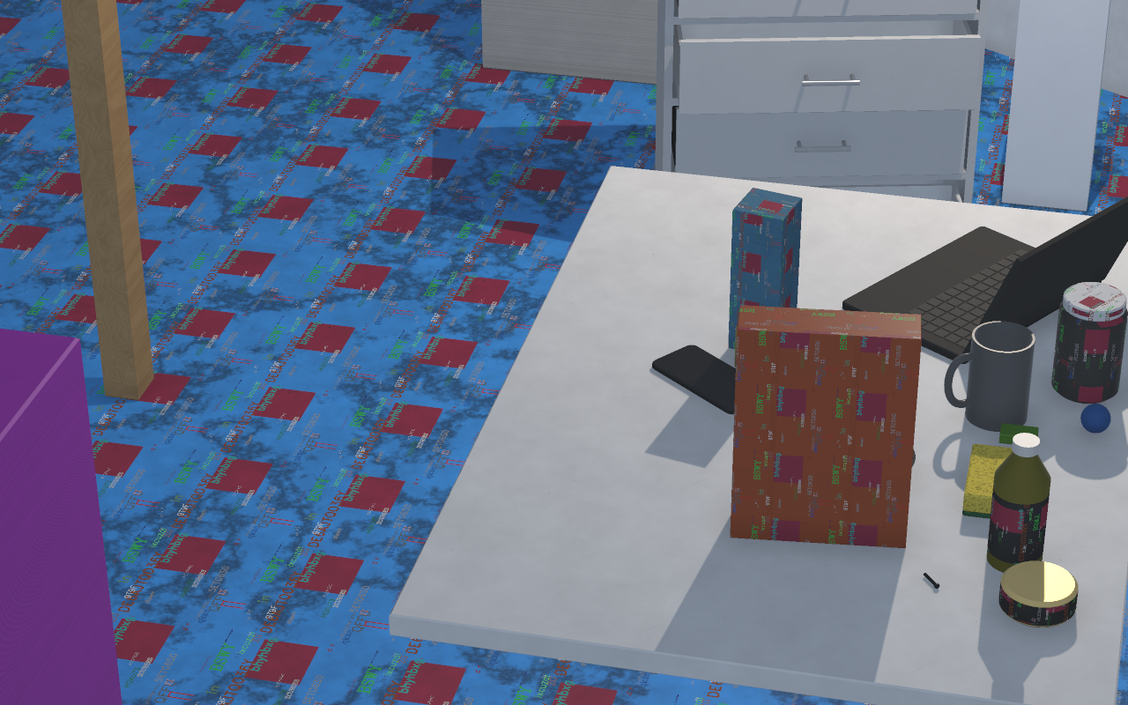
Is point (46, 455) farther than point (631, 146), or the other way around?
point (631, 146)

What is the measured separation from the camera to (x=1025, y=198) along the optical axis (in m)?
5.335

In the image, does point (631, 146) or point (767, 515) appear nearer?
point (767, 515)

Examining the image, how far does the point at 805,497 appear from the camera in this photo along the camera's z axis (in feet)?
9.833

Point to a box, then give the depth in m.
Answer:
(764,253), 3.310 m

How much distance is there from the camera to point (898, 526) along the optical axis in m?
3.003

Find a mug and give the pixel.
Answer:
(996, 375)

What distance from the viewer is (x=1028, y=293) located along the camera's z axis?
10.967 ft

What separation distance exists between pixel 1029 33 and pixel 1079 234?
1.921 m

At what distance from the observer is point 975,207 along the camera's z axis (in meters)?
3.735

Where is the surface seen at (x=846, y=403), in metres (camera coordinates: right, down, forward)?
(0.315, 0.056, 2.926)

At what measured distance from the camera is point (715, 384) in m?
3.312

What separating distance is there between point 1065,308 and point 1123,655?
3.312 ft

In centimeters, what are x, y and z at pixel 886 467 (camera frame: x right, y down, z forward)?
(36.4, 13.0, 296.4)

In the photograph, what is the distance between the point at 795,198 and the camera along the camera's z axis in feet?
10.904

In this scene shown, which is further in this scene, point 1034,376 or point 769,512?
point 1034,376

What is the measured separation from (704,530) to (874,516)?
199mm

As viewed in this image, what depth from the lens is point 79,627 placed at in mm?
3400

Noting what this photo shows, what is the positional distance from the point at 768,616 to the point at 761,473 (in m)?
0.173
